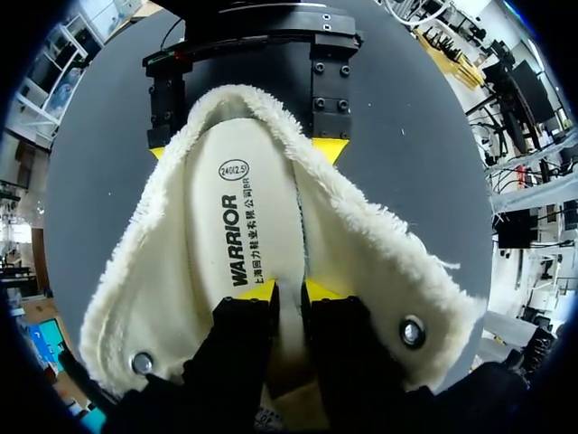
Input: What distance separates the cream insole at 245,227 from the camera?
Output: 9.6 cm
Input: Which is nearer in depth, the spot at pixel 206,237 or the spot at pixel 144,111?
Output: The spot at pixel 206,237
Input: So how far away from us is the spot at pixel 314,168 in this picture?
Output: 7.4 cm
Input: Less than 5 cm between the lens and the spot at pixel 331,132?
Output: No
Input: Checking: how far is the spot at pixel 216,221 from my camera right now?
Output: 9.6 cm
